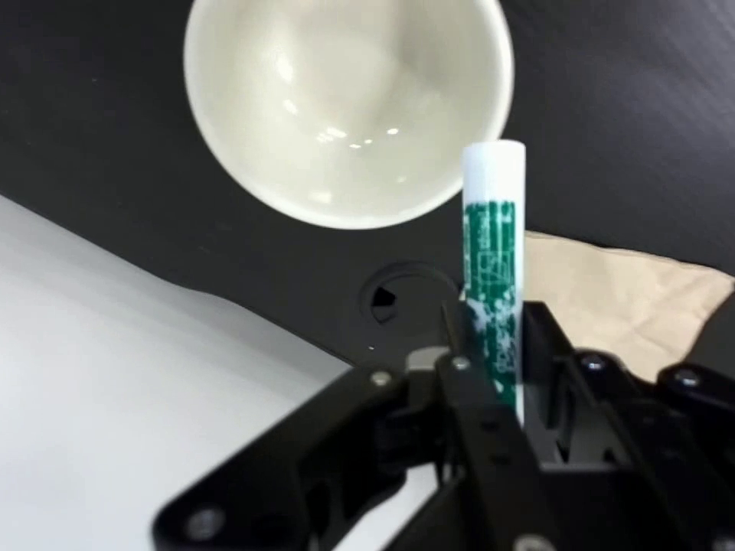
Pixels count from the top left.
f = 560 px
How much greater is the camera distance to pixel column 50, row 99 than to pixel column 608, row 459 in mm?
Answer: 203 millimetres
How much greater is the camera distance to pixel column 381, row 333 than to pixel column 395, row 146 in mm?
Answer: 115 millimetres
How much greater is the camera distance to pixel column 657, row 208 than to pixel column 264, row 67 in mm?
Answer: 62 millimetres
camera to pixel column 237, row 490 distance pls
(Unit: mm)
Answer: 89 millimetres
